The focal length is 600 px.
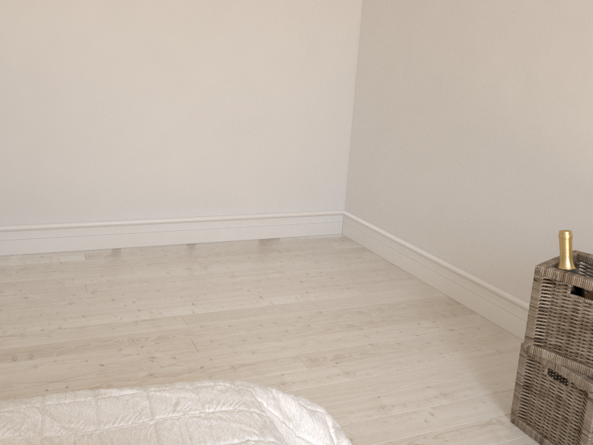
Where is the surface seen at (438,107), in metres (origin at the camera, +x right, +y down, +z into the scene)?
(0.71, -0.57, 2.95)

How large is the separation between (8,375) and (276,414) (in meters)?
1.26

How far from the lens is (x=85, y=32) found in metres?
2.93

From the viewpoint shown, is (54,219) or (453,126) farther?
(54,219)

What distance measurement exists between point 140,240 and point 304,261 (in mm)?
927

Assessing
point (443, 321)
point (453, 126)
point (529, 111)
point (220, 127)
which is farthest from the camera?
point (220, 127)

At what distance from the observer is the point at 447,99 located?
289cm

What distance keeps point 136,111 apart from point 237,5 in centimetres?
81

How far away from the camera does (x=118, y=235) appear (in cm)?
327

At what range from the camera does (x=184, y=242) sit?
345 centimetres

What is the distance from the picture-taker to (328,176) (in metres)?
3.75

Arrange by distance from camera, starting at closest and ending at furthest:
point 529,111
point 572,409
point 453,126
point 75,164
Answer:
point 572,409, point 529,111, point 453,126, point 75,164

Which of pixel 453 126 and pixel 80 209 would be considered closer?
pixel 453 126

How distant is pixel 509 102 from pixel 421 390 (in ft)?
4.13

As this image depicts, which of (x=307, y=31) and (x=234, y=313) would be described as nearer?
(x=234, y=313)

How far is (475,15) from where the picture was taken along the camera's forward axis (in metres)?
2.67

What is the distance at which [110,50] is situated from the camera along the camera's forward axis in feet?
9.86

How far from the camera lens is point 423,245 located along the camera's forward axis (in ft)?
10.3

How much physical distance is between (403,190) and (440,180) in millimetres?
320

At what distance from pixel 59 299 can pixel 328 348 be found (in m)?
1.19

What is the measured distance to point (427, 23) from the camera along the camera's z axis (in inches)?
118

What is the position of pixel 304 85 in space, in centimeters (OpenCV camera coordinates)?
(5, -82, 351)

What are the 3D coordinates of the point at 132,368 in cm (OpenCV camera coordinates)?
(-57, 50, 209)
